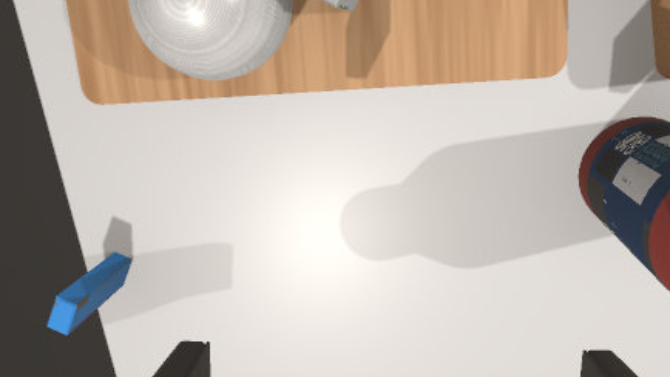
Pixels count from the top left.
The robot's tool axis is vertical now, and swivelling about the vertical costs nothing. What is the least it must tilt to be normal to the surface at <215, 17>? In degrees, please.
23°

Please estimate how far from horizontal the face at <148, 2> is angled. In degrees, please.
27°

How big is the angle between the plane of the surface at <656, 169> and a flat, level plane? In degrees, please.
90°

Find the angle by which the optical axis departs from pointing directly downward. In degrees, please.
17°

